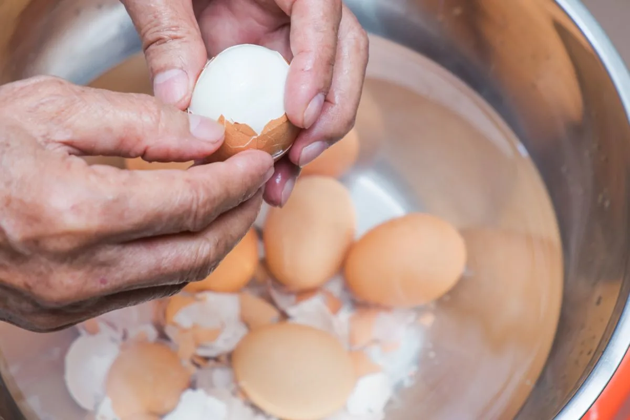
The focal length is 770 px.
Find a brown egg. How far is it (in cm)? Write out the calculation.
Position in the image: (406, 262)
Opposite edges: (346, 278), (464, 244)
Size in the image = √((464 - 346)² + (278 - 244)²) = 123 px
Actual size ≈ 5.6 cm
Distance from the camera = focal length × actual size / size in the image = 770 × 5.6 / 123 = 35.1 cm
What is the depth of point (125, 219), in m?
0.224
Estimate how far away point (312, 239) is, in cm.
35.5
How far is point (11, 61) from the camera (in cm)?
36.5
